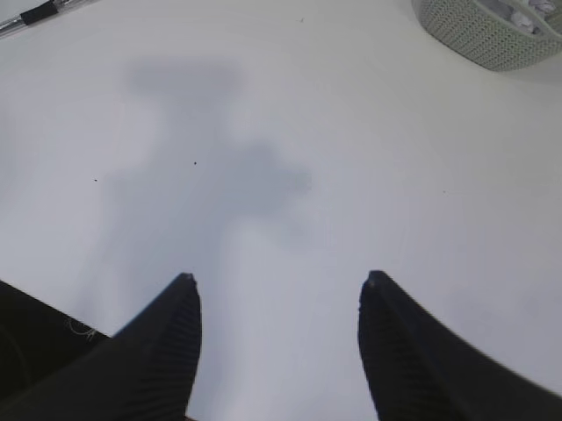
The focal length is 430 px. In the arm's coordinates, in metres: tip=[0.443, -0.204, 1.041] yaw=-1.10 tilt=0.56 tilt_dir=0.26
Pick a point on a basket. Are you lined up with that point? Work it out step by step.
Basket: at (465, 25)
Where the gripper would land: (234, 258)
Error right in the picture ≈ 0.211 m
Error up in the picture ≈ 0.214 m
Picture right, in the arm's axes = (cos(yaw), sin(yaw)) = (cos(-1.10), sin(-1.10)) = (0.454, -0.891)
Picture up, in the arm's axes = (-sin(yaw), cos(yaw)) = (0.891, 0.454)
Move = error right × picture right + error up × picture up = 0.211 × (0.454, -0.891) + 0.214 × (0.891, 0.454) = (0.286, -0.091) m
Goal = tip + move = (0.443, -0.204) + (0.286, -0.091) = (0.729, -0.295) m
Distance to move = √(0.286² + (-0.091)²) = 0.300 m
Lined up (within 0.02 m)? 0.300 ≥ 0.02, so no
